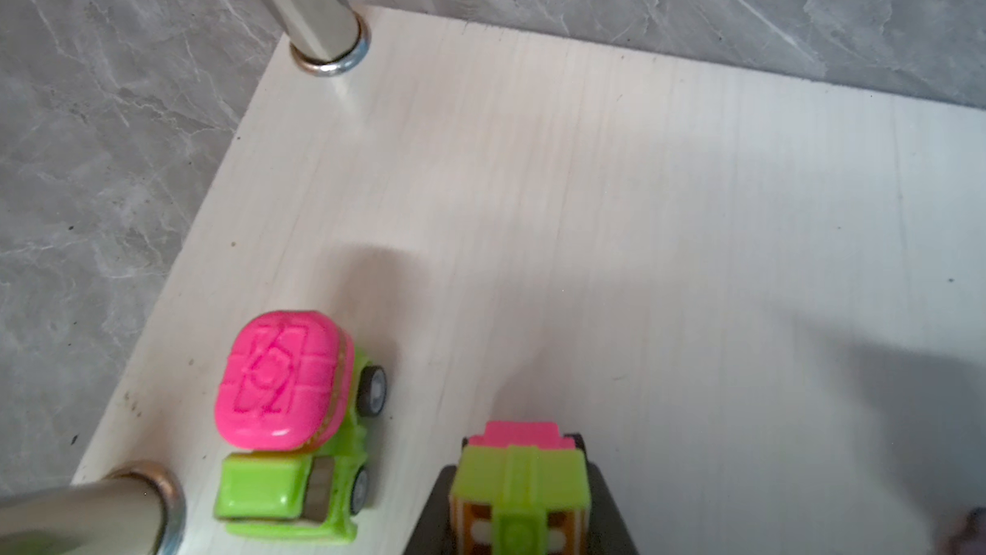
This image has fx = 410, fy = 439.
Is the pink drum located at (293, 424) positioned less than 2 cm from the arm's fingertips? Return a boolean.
false
